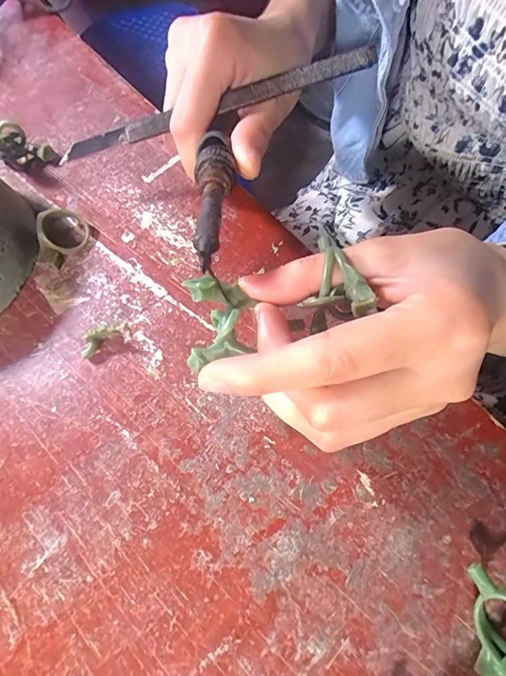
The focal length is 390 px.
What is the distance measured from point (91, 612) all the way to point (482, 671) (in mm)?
141

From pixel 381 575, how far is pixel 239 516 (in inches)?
2.32

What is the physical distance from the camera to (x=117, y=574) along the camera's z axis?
15.4 cm

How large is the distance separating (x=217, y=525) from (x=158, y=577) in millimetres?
29

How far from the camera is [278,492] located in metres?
0.163

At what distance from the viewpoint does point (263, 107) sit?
0.645 ft

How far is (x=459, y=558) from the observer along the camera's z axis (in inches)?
5.92

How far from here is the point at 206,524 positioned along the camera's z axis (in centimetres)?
15.9

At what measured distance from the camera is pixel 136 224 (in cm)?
22.1

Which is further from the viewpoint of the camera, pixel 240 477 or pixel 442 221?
pixel 442 221

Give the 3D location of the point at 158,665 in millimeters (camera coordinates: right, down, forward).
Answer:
(-34, 119, 141)

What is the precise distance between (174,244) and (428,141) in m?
0.192

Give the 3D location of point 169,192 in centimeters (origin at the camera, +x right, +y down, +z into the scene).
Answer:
(-4.9, -8.6, 22.9)

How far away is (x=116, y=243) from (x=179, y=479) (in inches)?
5.18

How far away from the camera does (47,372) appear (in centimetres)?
18.8

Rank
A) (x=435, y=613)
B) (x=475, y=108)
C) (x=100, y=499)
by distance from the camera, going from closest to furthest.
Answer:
(x=435, y=613), (x=100, y=499), (x=475, y=108)

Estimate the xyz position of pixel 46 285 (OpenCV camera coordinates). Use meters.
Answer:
(-0.110, -0.028, 0.207)

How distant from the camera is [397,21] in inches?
7.41

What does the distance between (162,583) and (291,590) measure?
0.050m

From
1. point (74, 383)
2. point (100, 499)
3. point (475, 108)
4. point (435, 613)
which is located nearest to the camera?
point (435, 613)

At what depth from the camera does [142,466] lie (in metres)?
0.169

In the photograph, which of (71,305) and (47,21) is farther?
(47,21)
